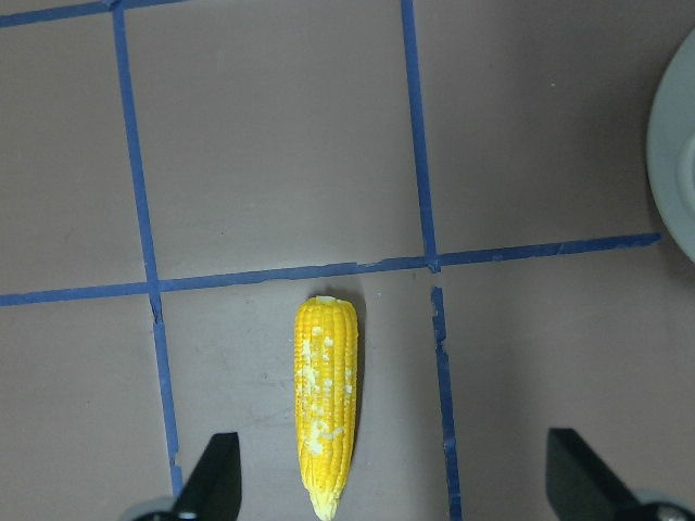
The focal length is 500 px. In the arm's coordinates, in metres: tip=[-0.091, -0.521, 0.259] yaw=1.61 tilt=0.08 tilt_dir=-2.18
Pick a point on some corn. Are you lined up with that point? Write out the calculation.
Corn: at (327, 319)
Spot straight below the gripper: (384, 311)
Offset right in the picture: about -0.043 m
Offset up in the picture: about 0.001 m
Picture right, in the arm's axes = (cos(yaw), sin(yaw)) = (cos(1.61), sin(1.61)) = (-0.039, 0.999)
Picture up, in the arm's axes = (-sin(yaw), cos(yaw)) = (-0.999, -0.039)
Move = offset right * picture right + offset up * picture up = -0.043 * (-0.039, 0.999) + 0.001 * (-0.999, -0.039) = (0.001, -0.043) m
Goal = tip + move = (-0.091, -0.521) + (0.001, -0.043) = (-0.090, -0.564) m
Length of the move = sqrt(0.001^2 + (-0.043)^2) = 0.043 m
Lined up (within 0.02 m)? 0.043 >= 0.02, so no
